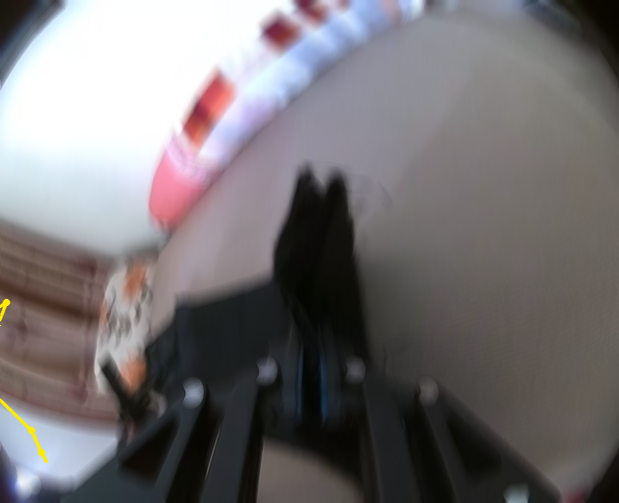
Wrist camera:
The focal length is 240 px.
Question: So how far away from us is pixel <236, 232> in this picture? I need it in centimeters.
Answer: 36.3cm

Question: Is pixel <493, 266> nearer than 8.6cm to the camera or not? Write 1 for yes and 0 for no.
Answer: 0

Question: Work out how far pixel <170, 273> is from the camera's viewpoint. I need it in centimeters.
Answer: 63.5cm

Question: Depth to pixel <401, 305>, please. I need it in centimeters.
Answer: 16.0cm

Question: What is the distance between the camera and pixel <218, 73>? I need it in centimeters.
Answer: 31.9cm

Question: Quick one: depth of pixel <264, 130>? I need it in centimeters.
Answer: 40.3cm

